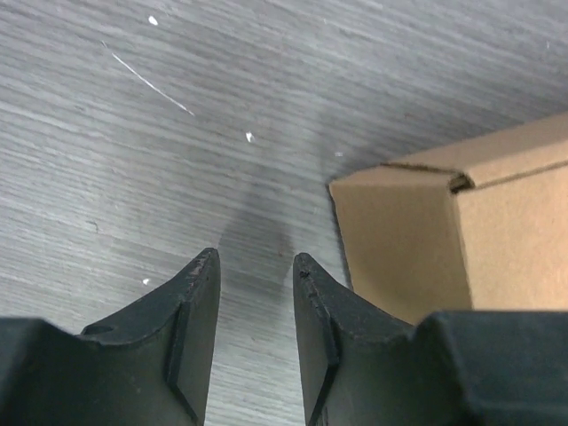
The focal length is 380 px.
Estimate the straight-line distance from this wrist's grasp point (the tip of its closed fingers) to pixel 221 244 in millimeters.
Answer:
17

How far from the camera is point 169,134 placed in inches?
5.82

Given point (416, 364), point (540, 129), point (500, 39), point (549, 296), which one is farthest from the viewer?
point (500, 39)

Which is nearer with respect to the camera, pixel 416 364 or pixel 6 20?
pixel 416 364

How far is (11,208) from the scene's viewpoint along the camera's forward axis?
0.146 m

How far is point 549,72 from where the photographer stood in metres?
0.160

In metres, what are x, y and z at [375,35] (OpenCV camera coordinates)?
(0.035, -0.069, 0.151)

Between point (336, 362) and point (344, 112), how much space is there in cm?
11.3

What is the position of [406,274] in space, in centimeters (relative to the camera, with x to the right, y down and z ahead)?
(3.7, 1.9, 11.9)

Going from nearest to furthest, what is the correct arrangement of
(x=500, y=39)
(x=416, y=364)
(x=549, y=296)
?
(x=416, y=364), (x=549, y=296), (x=500, y=39)

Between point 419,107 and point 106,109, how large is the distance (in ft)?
0.405

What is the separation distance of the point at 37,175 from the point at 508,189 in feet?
0.521

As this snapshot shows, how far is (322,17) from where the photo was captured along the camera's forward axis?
147mm

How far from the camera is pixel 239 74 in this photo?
0.483 feet

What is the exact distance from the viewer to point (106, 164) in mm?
147

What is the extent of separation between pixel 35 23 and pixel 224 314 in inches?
5.30

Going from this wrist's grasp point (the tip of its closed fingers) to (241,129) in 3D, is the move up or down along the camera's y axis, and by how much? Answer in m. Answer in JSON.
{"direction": "up", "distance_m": 0.052}

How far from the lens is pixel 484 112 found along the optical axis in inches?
6.29

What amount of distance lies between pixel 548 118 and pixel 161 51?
156 mm

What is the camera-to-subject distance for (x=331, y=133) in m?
0.155

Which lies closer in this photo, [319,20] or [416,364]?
[416,364]

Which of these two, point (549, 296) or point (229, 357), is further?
point (229, 357)

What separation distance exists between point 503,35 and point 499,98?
0.078 ft

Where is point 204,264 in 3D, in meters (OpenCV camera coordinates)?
(-0.026, 0.017, 0.125)

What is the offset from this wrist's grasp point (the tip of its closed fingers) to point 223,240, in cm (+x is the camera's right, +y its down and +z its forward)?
(-1.3, -0.7, 0.8)

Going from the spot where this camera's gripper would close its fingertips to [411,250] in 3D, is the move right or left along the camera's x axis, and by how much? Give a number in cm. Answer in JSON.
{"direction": "right", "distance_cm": 4.8}

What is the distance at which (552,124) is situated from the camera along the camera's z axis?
0.135m
